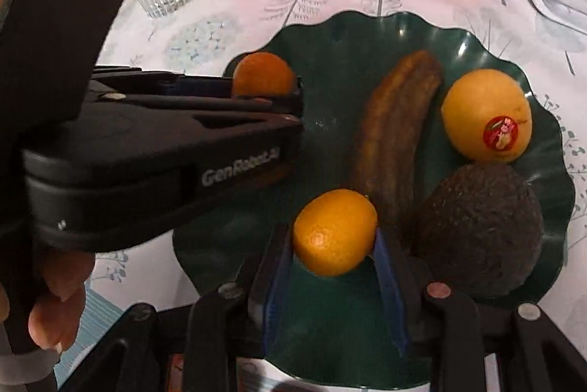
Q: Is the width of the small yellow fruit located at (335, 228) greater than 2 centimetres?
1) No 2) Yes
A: 2) Yes
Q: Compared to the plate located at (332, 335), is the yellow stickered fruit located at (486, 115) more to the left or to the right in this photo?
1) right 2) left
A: 1) right
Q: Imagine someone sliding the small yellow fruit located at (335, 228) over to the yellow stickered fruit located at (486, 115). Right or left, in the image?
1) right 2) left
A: 1) right
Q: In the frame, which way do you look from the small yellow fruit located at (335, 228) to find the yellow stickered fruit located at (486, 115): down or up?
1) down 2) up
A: 2) up
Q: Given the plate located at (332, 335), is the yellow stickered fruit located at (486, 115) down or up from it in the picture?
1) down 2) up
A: 2) up
